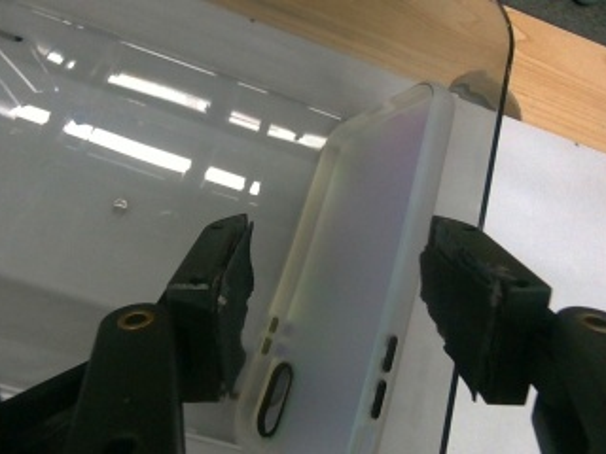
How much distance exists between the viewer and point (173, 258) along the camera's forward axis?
0.603 feet

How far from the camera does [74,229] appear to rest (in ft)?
0.58

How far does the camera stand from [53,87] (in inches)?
7.37

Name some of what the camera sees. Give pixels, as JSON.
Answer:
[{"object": "phone case", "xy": [360, 275]}]

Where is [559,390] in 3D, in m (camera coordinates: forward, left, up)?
(0.064, -0.040, -0.026)

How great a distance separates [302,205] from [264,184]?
21 mm

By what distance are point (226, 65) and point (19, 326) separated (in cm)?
15.1

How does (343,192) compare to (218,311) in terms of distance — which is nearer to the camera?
(218,311)

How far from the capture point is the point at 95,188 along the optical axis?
0.18 metres

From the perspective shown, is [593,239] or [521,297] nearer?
[521,297]

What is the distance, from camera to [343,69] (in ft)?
0.72

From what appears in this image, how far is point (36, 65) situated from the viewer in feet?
0.62

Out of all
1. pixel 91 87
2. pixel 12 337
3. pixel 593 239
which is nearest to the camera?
pixel 12 337

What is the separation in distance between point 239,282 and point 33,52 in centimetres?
17.6

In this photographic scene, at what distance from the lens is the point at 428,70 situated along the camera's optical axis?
0.765 feet

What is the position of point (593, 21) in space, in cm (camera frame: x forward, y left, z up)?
(102.3, -72.0, 50.9)

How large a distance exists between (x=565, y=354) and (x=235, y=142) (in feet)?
0.55

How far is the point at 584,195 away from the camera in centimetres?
23.7
